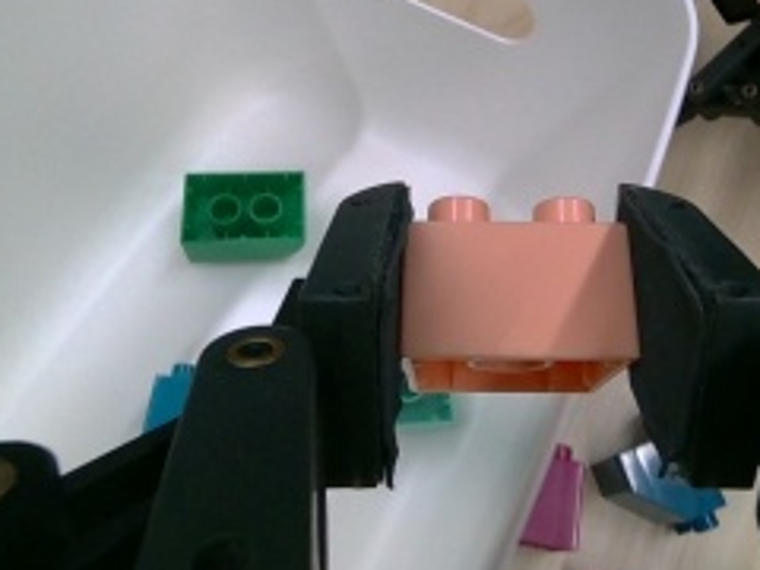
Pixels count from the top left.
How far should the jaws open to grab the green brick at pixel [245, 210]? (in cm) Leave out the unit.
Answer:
4.6
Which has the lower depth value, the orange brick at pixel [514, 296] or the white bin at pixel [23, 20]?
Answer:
orange brick
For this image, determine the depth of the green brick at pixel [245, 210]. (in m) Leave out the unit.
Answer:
0.282
